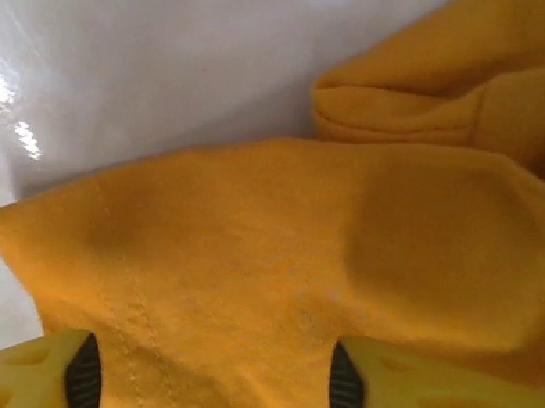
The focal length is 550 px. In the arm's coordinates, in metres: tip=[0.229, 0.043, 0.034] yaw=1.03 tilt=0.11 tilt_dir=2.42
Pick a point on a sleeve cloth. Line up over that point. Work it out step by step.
Sleeve cloth: pixel (332, 240)
Spot straight below the gripper: (214, 305)
Gap right in the picture ~ 0.022 m
Gap up in the picture ~ 0.016 m
Picture right, in the arm's axes = (cos(yaw), sin(yaw)) = (cos(1.03), sin(1.03)) = (0.515, 0.857)
Picture up, in the arm's axes = (-sin(yaw), cos(yaw)) = (-0.857, 0.515)
Move = gap right * picture right + gap up * picture up = 0.022 * (0.515, 0.857) + 0.016 * (-0.857, 0.515) = (-0.002, 0.027) m
Goal = tip + move = (0.229, 0.043) + (-0.002, 0.027) = (0.227, 0.070) m
Distance to move = sqrt((-0.002)**2 + 0.027**2) = 0.027 m
Lined up before moving (within 0.02 m)? 0.027 >= 0.02, so no
